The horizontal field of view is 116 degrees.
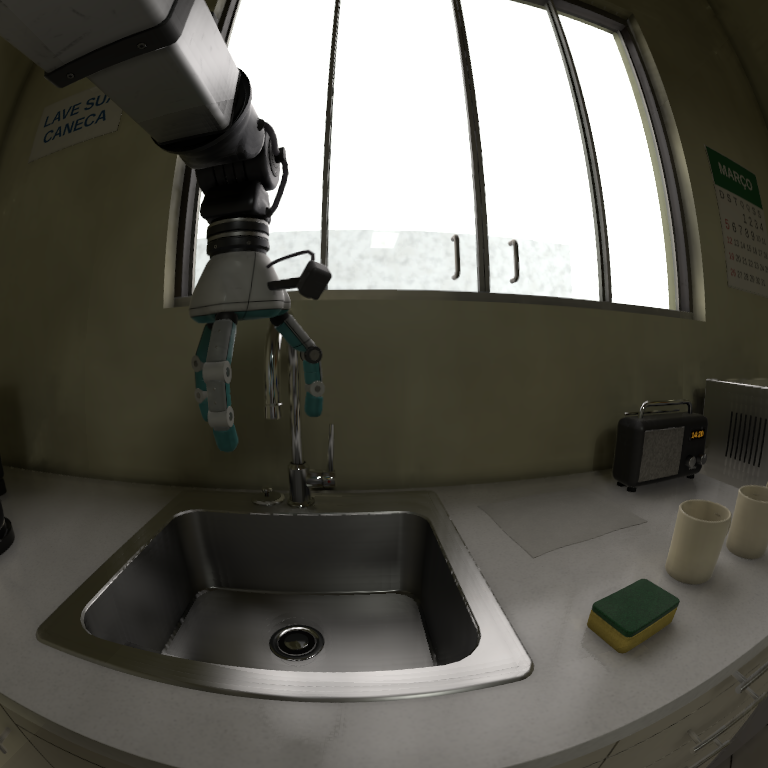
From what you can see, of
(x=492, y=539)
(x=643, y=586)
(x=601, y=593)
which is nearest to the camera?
(x=643, y=586)

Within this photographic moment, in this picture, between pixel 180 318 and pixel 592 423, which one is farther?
pixel 592 423

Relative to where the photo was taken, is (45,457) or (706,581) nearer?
(706,581)

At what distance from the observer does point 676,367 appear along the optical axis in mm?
816

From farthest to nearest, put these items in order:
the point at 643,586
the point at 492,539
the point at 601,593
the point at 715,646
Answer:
1. the point at 492,539
2. the point at 601,593
3. the point at 643,586
4. the point at 715,646

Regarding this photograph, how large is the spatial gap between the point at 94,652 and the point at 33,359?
2.672 feet

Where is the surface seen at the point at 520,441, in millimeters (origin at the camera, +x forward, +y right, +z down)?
(793, 300, 126)

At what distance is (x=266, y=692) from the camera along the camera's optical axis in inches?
9.69

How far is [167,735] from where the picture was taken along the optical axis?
0.176 metres

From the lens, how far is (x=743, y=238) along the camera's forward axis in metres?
0.804

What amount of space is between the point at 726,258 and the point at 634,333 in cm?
52.7

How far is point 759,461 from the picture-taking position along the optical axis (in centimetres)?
56.7

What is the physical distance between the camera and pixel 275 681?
0.263 meters

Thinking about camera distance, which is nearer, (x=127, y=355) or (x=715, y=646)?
(x=715, y=646)

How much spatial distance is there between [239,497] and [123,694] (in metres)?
0.507

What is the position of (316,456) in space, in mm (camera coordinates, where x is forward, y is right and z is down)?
(760, -138, 148)

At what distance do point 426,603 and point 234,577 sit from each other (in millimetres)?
371

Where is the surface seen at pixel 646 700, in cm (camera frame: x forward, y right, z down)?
(19.3, 23.1, 27.8)

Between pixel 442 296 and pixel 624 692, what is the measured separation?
75.3 cm

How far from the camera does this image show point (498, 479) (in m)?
0.798

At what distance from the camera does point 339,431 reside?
0.758 metres

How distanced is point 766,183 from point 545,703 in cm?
184.0

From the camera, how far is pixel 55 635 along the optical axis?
0.238m
